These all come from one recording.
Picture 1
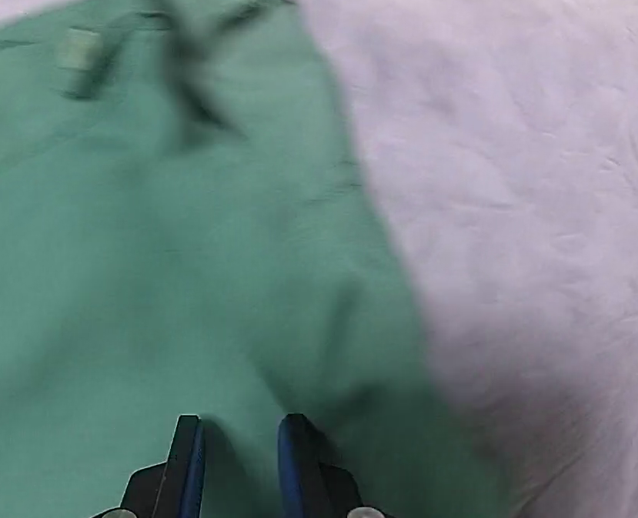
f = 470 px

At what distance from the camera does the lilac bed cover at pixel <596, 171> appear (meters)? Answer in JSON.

{"answer_m": 0.131}

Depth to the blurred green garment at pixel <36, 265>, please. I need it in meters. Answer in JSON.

{"answer_m": 0.136}

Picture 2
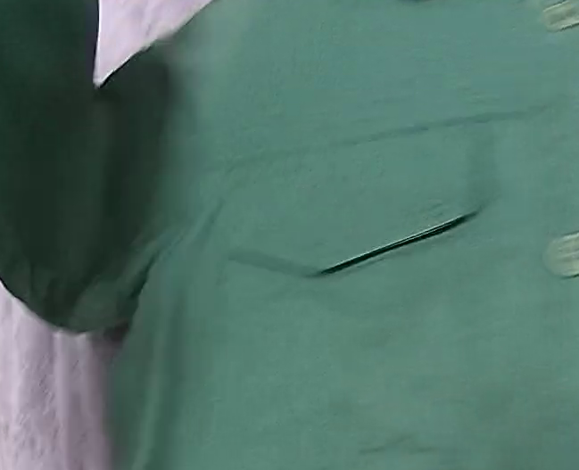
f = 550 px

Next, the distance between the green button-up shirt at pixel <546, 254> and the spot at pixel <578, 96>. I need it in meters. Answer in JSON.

{"answer_m": 0.067}

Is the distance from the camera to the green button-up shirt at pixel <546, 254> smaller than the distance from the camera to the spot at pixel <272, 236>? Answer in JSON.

{"answer": true}

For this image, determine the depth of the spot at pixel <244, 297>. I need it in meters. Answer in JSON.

{"answer_m": 0.261}

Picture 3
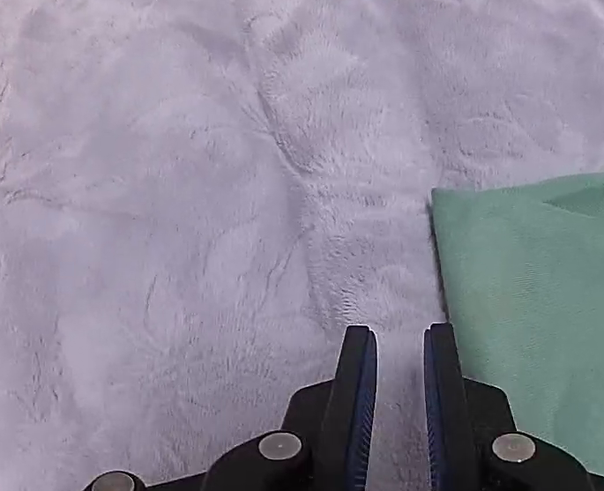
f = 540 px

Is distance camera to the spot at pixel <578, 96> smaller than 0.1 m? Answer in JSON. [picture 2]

{"answer": false}

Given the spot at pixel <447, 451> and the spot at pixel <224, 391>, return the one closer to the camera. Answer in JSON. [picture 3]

{"answer": "spot at pixel <447, 451>"}

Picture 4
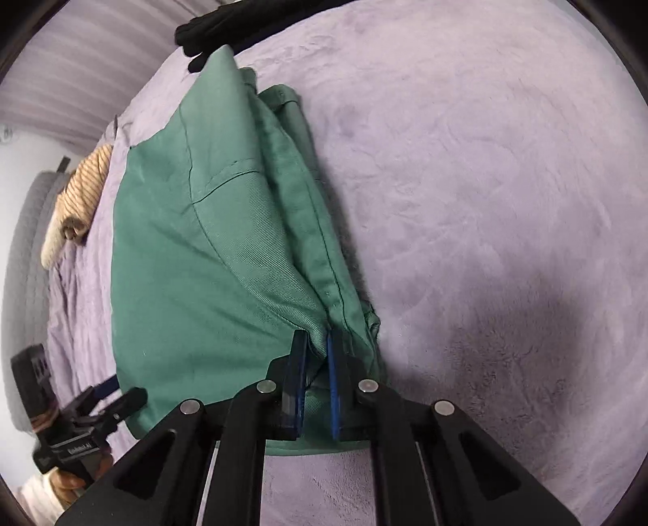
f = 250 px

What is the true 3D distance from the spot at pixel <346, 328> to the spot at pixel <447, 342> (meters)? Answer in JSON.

{"answer_m": 0.046}

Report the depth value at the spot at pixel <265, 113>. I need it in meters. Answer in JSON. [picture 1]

{"answer_m": 0.144}

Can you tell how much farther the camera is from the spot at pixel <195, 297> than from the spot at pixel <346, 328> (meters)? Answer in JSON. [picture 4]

{"answer_m": 0.036}

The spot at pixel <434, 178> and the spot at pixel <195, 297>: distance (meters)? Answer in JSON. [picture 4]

{"answer_m": 0.153}

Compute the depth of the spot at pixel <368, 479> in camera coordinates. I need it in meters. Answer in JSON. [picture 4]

{"answer_m": 0.091}

